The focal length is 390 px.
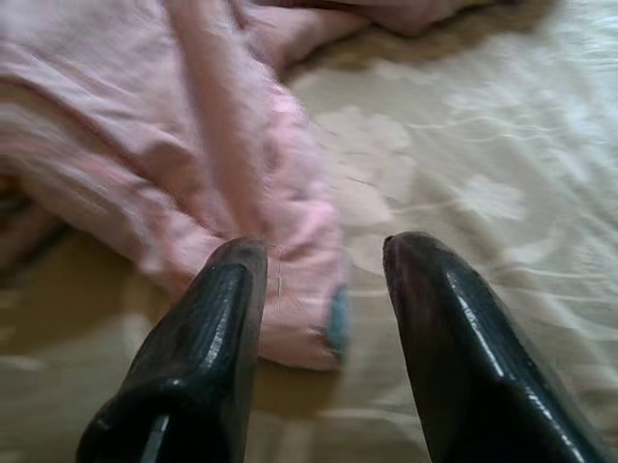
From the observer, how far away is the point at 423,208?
0.267 m

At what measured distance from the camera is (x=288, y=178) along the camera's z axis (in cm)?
23.3

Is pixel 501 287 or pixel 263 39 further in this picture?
pixel 263 39

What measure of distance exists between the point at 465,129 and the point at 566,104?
112 mm

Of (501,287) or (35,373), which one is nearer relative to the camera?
(35,373)

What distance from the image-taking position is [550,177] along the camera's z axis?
293mm

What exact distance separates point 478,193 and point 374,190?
0.077 metres

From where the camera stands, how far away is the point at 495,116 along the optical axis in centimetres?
33.1

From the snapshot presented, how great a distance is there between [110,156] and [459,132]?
0.847 feet

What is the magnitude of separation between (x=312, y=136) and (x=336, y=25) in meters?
0.149

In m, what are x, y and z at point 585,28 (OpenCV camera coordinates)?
(0.310, -0.219, 0.423)

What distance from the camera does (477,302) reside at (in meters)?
0.065

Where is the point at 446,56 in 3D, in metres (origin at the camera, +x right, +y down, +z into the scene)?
(0.139, -0.167, 0.377)

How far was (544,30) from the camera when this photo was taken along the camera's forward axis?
417mm

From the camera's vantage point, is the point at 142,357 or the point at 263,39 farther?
the point at 263,39

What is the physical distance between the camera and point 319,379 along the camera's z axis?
0.206 meters

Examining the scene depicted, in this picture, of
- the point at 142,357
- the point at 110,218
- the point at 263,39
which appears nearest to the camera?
the point at 142,357

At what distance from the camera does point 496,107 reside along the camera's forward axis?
33.8 centimetres

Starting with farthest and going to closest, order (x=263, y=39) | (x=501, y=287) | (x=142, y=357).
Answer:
1. (x=263, y=39)
2. (x=501, y=287)
3. (x=142, y=357)

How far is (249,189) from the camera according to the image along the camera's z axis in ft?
0.742

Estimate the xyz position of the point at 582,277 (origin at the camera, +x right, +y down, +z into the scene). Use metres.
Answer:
(0.178, 0.033, 0.244)

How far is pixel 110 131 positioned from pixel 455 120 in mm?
262

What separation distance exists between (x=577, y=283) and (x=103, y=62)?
1.031ft
